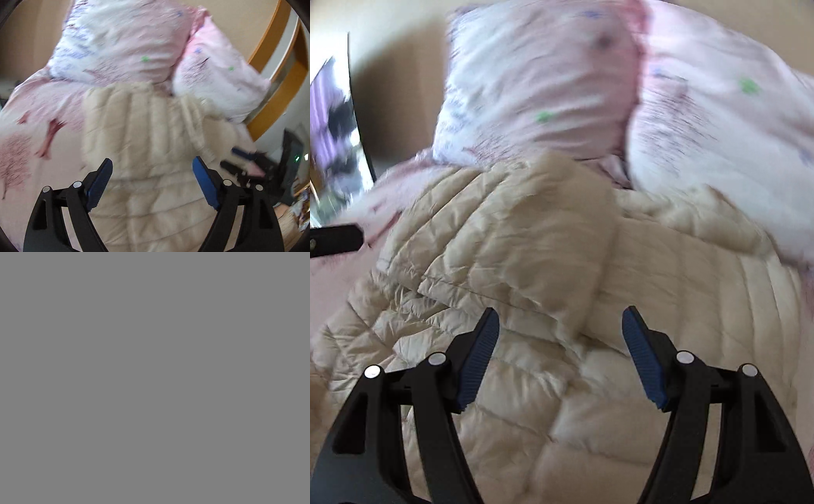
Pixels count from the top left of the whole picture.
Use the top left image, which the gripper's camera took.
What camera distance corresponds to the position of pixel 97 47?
25.8cm

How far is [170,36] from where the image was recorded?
0.997 ft

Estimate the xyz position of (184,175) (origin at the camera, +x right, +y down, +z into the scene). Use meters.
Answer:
(0.059, 0.100, 0.229)

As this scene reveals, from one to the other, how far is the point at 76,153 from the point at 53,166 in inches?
2.21

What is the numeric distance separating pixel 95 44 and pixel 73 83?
0.14 meters

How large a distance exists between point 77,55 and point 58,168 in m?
0.30

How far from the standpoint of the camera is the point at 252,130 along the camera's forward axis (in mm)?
1497

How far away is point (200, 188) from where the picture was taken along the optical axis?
0.22 meters

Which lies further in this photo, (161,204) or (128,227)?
(161,204)

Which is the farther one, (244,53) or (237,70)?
(244,53)

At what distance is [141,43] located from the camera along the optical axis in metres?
0.29

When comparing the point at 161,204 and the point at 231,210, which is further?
the point at 161,204

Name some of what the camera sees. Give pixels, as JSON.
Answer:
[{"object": "pink printed sheet", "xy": [35, 120]}]

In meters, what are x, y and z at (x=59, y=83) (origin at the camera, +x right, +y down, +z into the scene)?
(-0.301, -0.135, 0.279)

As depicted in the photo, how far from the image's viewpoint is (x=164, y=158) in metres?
0.23

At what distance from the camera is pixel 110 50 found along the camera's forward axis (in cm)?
27.5

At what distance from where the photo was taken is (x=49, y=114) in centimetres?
20.7
